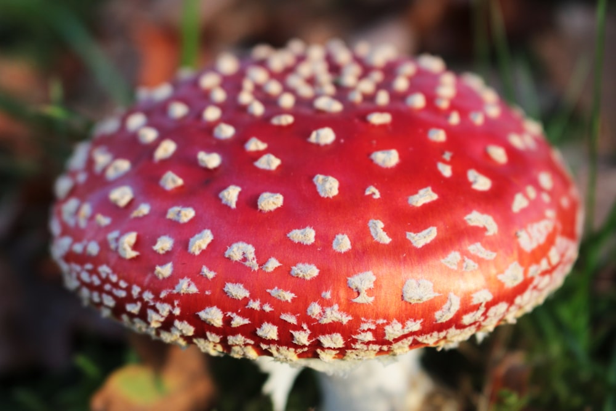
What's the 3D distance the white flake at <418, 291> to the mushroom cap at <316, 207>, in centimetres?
2.9 cm
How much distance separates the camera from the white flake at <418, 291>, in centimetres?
18.8 cm
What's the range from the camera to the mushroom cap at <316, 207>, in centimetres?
19.3 cm
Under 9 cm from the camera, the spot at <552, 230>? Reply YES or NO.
NO
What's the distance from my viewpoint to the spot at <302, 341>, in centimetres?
19.1 cm
